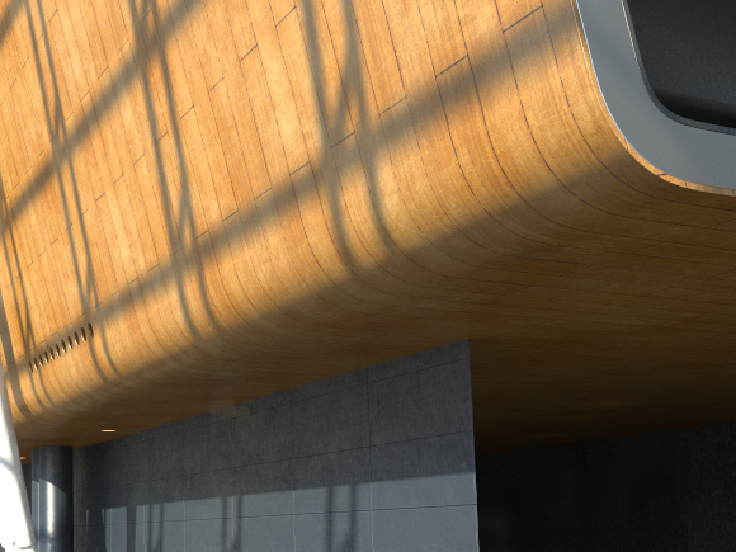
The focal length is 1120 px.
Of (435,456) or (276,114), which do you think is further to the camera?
(435,456)

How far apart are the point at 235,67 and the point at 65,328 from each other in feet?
17.7

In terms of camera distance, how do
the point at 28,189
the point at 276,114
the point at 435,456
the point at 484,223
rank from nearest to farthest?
the point at 484,223 → the point at 276,114 → the point at 435,456 → the point at 28,189

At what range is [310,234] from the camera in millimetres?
7197

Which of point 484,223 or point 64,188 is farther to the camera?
point 64,188

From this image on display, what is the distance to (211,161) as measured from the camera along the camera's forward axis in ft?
27.1

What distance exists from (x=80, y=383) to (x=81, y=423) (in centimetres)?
237

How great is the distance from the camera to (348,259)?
697 cm

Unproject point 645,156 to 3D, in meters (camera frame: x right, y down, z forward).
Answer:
(1.20, -0.51, 5.00)

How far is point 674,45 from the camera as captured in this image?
45.6 ft

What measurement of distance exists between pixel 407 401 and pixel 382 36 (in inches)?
161

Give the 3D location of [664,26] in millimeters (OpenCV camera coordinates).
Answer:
(3524, -2946, 13885)

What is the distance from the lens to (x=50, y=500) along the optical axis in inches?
691

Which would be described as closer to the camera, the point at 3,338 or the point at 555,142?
the point at 555,142

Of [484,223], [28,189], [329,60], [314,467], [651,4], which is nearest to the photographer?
[484,223]

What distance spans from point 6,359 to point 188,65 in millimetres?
7659

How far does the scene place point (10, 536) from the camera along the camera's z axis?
15029mm

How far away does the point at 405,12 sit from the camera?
5968mm

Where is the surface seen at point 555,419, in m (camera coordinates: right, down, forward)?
(2.71, 2.08, 16.19)

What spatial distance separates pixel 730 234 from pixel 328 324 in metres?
3.09

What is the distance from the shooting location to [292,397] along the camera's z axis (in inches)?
452

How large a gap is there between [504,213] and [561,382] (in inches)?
251

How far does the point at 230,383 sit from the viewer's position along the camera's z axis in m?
11.0
